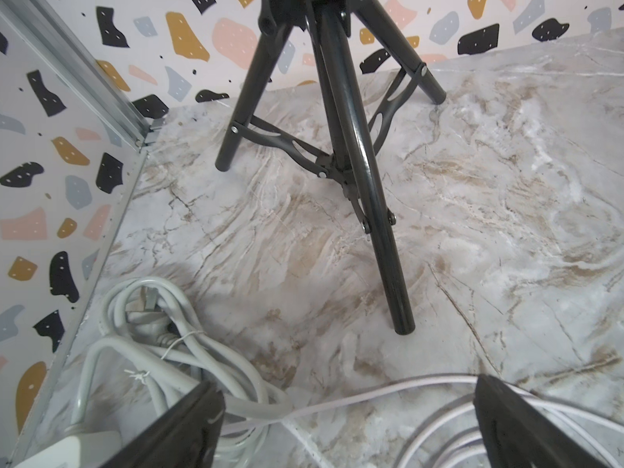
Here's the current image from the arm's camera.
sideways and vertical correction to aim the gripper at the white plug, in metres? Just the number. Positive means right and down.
-0.162, 0.090
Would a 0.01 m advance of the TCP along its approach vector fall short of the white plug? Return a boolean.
True
